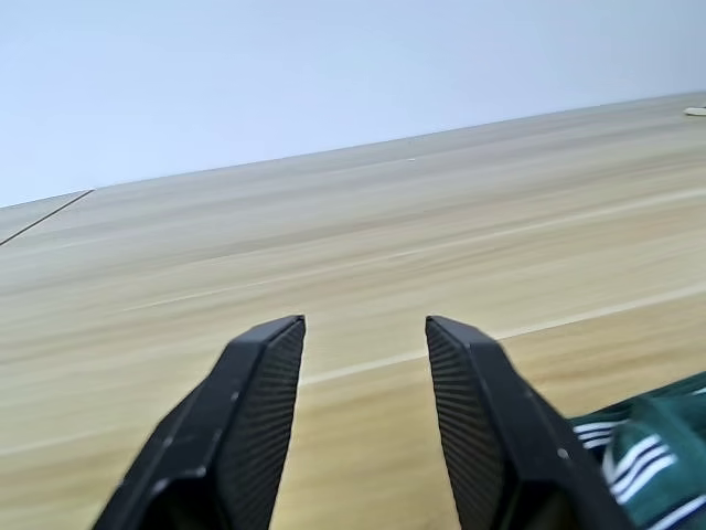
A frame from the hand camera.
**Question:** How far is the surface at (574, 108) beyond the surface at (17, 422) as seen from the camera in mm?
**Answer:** 442 millimeters.

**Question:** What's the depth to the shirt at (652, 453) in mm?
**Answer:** 122 millimeters.

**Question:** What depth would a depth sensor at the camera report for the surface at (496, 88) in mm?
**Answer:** 587 millimeters.

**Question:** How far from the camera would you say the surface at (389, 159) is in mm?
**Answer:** 518 millimeters.

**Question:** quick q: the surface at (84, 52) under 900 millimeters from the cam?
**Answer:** Yes.

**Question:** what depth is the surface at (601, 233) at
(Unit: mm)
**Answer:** 263 millimeters.

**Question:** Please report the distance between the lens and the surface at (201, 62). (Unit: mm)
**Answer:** 502 millimeters.

